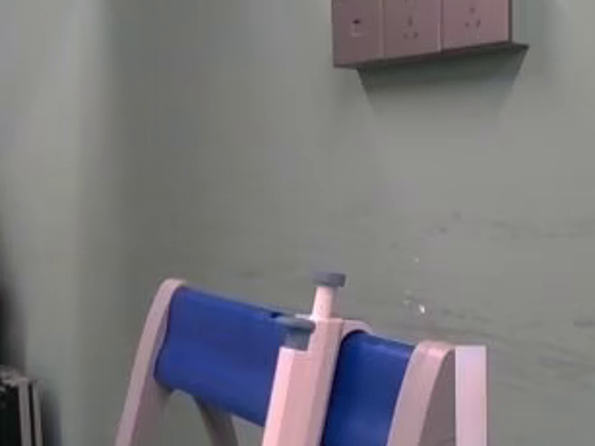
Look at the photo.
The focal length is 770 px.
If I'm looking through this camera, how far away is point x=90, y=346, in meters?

about 1.574 m

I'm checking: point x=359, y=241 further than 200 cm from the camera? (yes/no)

no

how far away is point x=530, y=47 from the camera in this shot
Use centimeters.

about 75.8 cm

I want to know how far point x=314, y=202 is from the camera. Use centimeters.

about 102.8 cm

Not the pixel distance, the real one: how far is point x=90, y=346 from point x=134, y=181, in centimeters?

about 37.9 cm

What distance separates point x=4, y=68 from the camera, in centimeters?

about 181.6 cm

